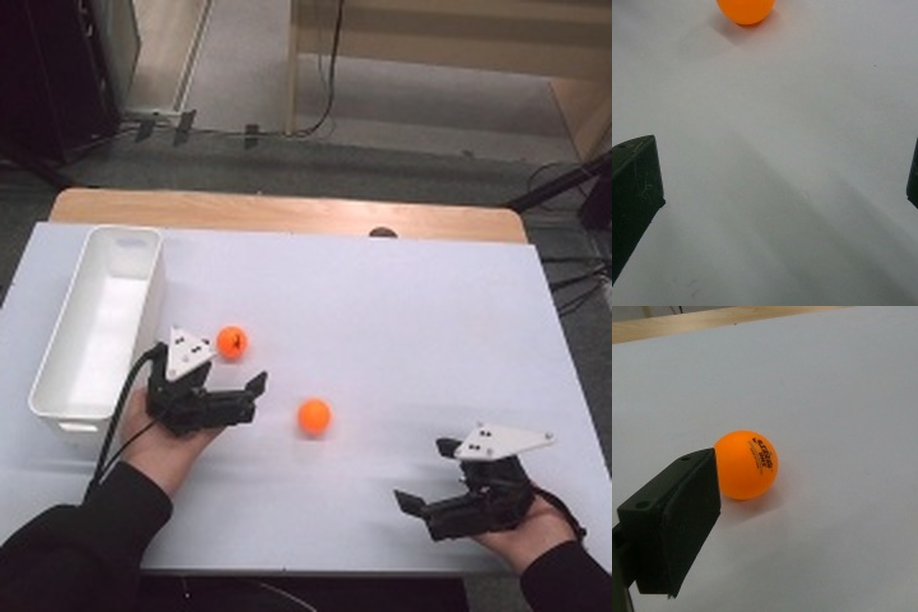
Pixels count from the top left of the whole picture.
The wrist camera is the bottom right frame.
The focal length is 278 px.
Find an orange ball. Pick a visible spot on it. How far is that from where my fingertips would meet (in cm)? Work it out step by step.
Where the fingertips would meet: at (831, 463), depth ≈ 11.2 cm
Orange ball: at (745, 463), depth ≈ 14.6 cm
Ahead = object depth - fingertip depth = 14.6 - 11.2 = 3.4 cm
Right of the fingertips ≈ -4.3 cm
Down from the fingertips ≈ 0.0 cm
Straight-line distance = √(ahead² + right² + down²) = √(3.4² + (-4.3)² + 0.0²) = 5.5 cm
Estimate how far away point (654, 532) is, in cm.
6.2
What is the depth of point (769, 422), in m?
0.22
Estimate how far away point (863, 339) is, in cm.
33.0
